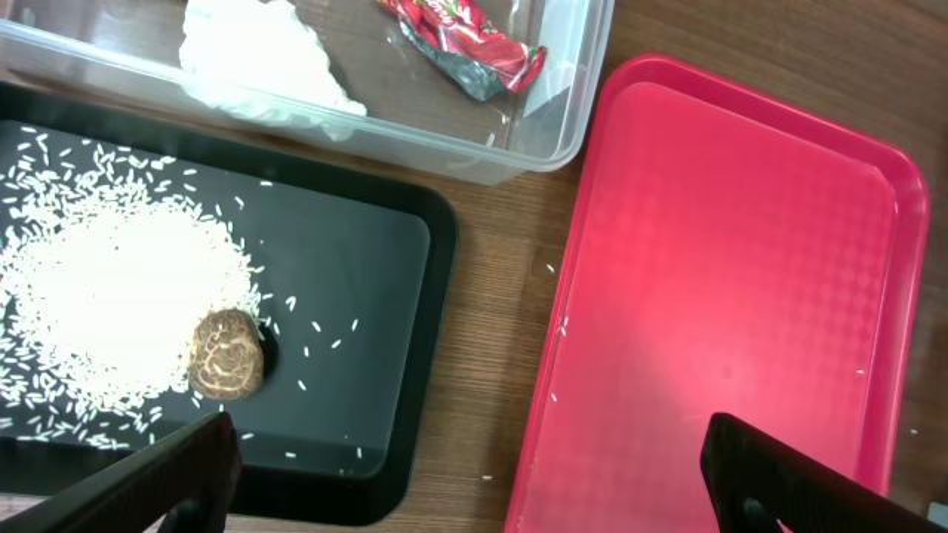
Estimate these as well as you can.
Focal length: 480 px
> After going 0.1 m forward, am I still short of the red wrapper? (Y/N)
Y.
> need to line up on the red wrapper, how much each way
0.011 m to the right and 0.056 m up, roughly.
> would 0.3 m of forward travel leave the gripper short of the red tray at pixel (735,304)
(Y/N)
N.
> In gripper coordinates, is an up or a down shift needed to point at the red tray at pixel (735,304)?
To aim directly at the red tray at pixel (735,304), the end effector must shift, in its own frame, down.
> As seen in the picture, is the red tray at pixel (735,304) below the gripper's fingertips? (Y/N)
N.
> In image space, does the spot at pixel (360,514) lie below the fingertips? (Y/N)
Y.
